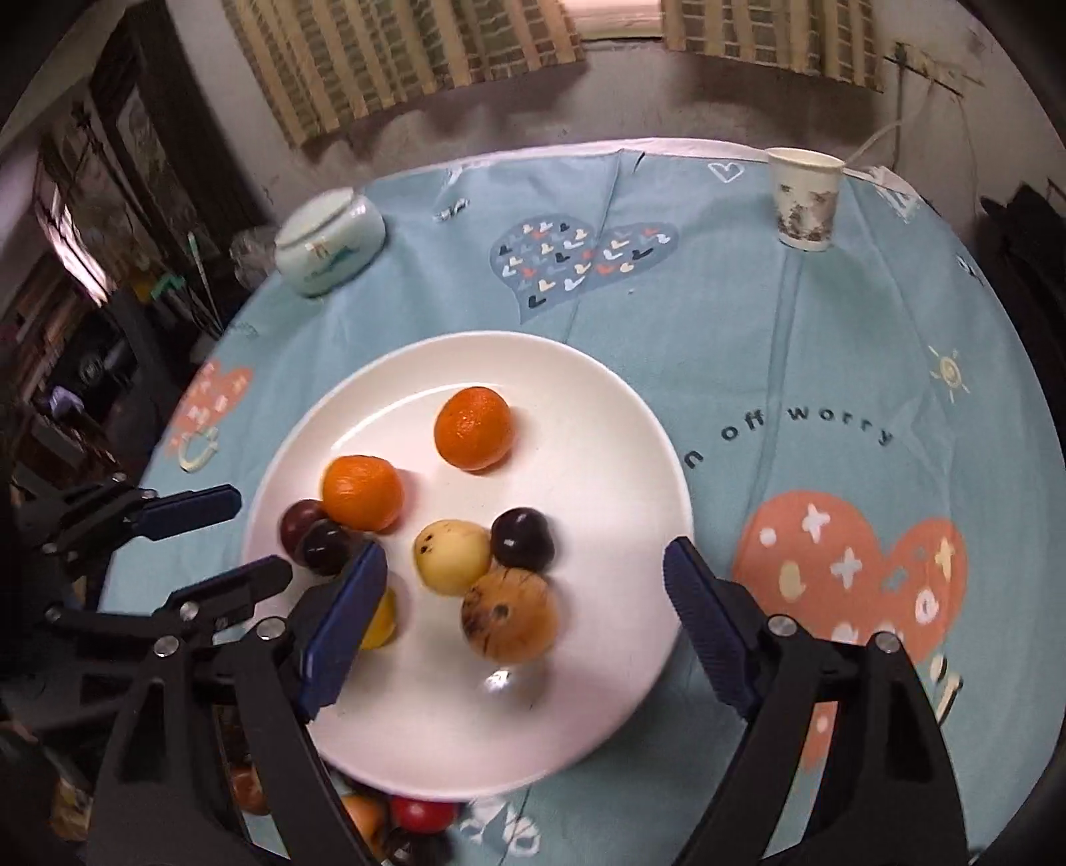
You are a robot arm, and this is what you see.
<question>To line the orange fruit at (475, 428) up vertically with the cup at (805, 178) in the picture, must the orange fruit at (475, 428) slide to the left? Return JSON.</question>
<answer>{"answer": "no"}</answer>
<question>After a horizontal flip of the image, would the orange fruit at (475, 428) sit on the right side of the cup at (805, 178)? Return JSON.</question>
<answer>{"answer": "yes"}</answer>
